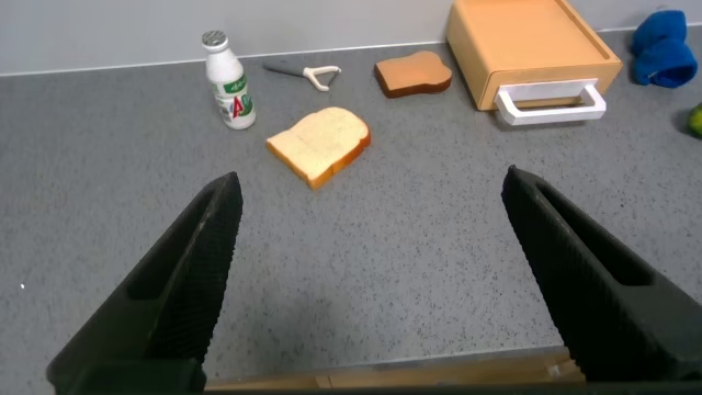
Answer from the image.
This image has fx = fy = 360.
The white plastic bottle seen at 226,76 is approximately 2.0 inches in width.
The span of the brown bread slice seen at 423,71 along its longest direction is 4.9 inches.
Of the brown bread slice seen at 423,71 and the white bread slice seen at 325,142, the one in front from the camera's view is the white bread slice.
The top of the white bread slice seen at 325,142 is 0.8 inches above the countertop.
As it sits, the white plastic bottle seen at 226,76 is 5.6 inches tall.
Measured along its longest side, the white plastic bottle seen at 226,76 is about 5.6 inches.
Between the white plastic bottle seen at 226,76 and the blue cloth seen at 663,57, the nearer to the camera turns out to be the white plastic bottle.
